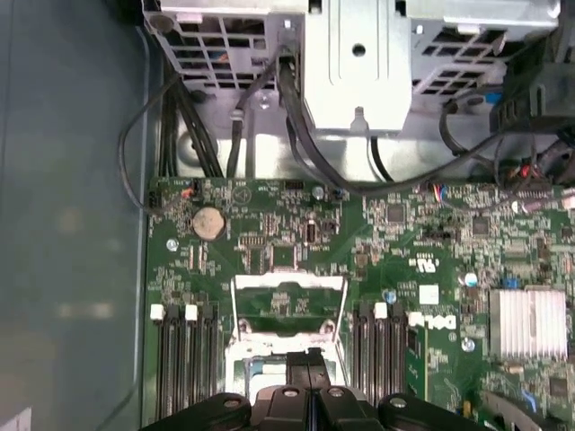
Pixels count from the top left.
Identify the one closer to the camera: the spot at pixel (140, 327) or the spot at pixel (115, 395).
The spot at pixel (115, 395)

Identify the one closer to the camera: the spot at pixel (265, 411) or the spot at pixel (168, 25).
The spot at pixel (265, 411)

Identify the one closer to the camera: the spot at pixel (570, 281) or the spot at pixel (303, 398).
The spot at pixel (303, 398)

How far off is the spot at pixel (94, 111) from whoever took this picture? Report lengths in cm.
16.5 centimetres

The spot at pixel (115, 395) from the spot at pixel (265, 411), distance? Report lengths in cm.
13.5 centimetres

distance from the spot at pixel (168, 25) to the spot at pixel (570, 281)? Report lengths in cm.
29.1 centimetres

